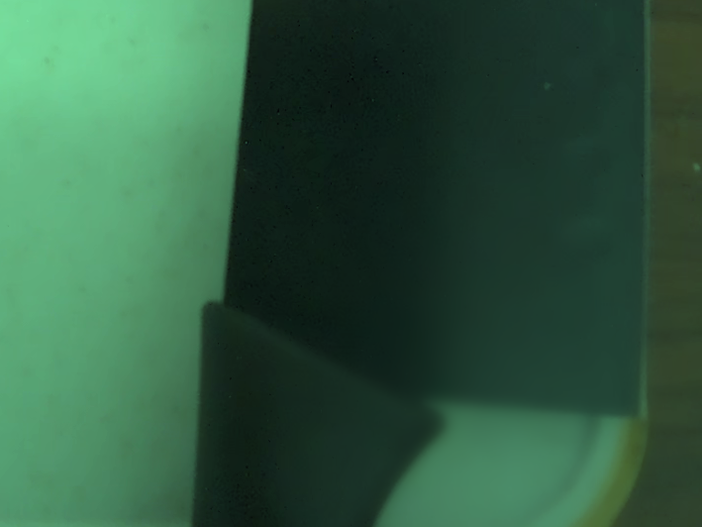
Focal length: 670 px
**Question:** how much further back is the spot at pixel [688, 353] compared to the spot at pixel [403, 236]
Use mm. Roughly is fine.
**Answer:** 24 millimetres

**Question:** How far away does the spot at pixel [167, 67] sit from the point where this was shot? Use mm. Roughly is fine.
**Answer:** 104 millimetres

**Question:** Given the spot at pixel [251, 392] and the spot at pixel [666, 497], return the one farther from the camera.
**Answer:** the spot at pixel [666, 497]

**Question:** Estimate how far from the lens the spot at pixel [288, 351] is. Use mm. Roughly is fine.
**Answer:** 97 millimetres

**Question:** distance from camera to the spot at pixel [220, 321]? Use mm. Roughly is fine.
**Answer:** 96 millimetres

